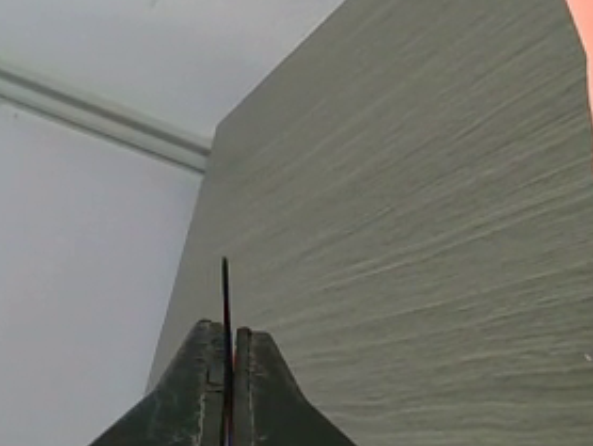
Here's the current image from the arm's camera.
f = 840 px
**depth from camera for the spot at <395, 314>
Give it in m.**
approximately 0.354 m

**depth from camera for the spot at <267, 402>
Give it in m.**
approximately 0.107 m

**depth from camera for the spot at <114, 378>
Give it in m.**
approximately 0.751 m

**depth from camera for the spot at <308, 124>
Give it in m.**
approximately 0.538 m

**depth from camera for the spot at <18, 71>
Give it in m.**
approximately 0.747 m

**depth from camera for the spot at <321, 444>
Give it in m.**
approximately 0.093 m

